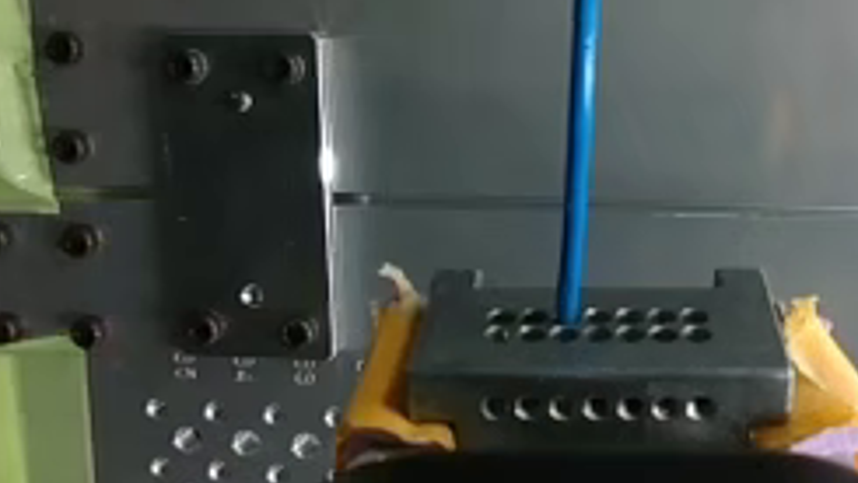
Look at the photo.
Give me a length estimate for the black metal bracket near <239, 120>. The actual length of the black metal bracket near <239, 120> is close to 98 mm.
